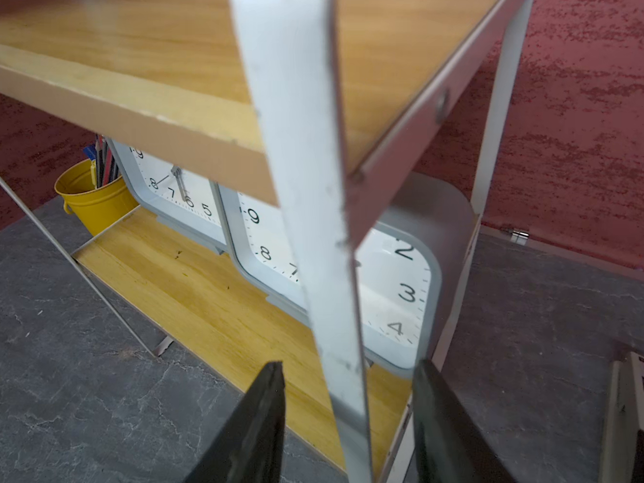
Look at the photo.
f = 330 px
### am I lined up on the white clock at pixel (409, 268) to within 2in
Yep.

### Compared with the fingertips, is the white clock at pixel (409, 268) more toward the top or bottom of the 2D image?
The white clock at pixel (409, 268) is closer to the top edge than the fingertips.

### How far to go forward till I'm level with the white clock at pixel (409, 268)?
61mm in the pointing direction.

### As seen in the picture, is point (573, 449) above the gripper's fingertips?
Nope.

